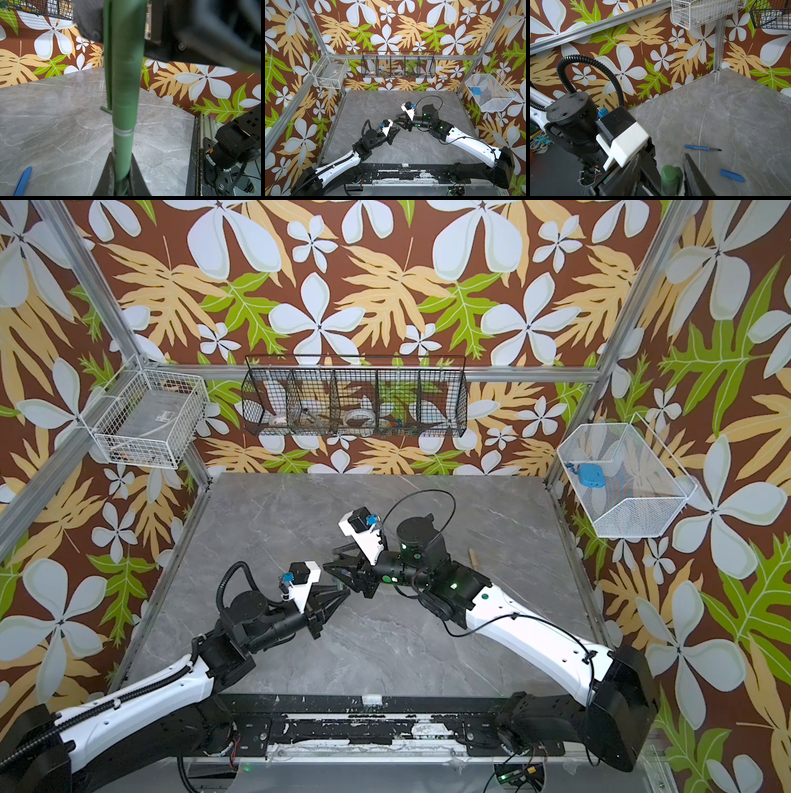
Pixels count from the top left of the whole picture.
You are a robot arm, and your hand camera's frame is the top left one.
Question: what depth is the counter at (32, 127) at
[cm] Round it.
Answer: about 31 cm

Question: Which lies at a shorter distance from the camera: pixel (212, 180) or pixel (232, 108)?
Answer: pixel (212, 180)

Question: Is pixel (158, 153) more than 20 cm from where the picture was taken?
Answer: yes

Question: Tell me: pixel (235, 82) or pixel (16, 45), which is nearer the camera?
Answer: pixel (16, 45)

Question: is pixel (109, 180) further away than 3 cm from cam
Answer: yes

